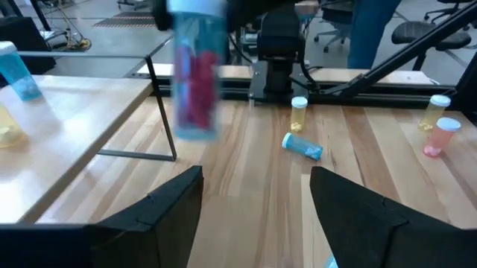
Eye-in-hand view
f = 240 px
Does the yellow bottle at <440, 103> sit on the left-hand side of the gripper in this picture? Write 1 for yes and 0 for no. 0
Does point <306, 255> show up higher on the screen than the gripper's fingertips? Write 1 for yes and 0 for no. 0
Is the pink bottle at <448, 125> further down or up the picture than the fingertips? up
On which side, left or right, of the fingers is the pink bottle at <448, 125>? right
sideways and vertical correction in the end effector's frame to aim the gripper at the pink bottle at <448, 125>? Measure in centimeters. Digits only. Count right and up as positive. [29.3, -4.9]
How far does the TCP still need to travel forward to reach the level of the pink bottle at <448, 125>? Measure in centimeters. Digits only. 23.8
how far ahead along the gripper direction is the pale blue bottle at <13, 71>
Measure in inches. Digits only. 7.1
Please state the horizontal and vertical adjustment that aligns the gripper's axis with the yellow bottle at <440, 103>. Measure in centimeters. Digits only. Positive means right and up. [32.0, -2.8]
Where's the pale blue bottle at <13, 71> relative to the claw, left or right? left
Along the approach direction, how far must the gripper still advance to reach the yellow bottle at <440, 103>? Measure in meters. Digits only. 0.295
